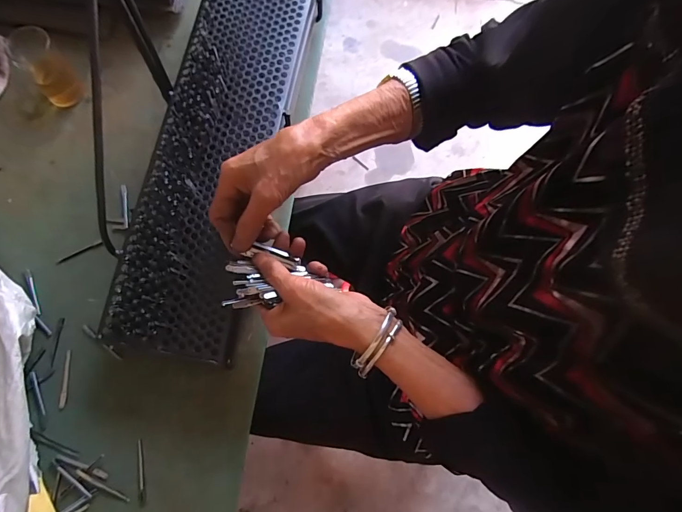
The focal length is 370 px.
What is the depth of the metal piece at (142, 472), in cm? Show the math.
Edges: (140, 439), (142, 506)
True size ≈ 7.5 cm
Size in the image = √((142 − 140)² + (506 − 439)²) = 67 px
Distance = focal length × true size / size in the image = 370 × 7.5 / 67 = 41.4 cm
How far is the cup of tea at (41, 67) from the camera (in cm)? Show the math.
Edges: (17, 28), (74, 106)
True size ≈ 13.5 cm
Size in the image = √((74 − 17)² + (106 − 28)²) = 97 px
Distance = focal length × true size / size in the image = 370 × 13.5 / 97 = 51.5 cm
